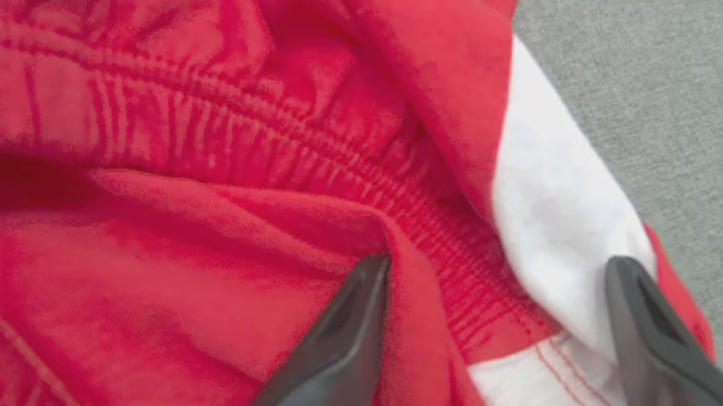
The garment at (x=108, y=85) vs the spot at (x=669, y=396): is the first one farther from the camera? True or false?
true
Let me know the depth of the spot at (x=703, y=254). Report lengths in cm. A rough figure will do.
14cm
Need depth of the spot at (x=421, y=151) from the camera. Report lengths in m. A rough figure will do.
0.11m
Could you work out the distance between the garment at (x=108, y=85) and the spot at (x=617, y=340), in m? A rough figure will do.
0.10m
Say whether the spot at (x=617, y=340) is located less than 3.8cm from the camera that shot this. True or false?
false
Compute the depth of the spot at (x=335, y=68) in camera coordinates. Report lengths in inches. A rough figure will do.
5in
